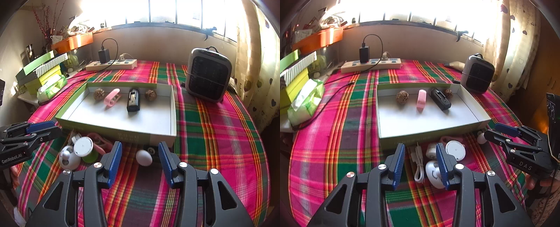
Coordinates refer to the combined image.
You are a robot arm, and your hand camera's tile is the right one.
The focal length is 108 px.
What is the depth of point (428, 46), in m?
0.515
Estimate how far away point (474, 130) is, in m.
0.225
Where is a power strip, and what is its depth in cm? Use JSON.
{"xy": [370, 64], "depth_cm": 34.5}
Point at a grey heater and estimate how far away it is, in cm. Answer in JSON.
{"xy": [478, 73], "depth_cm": 30.5}
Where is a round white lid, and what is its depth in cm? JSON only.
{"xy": [455, 150], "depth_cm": 15.2}
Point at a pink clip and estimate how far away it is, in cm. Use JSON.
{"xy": [421, 100], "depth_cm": 23.2}
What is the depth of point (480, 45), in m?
0.538
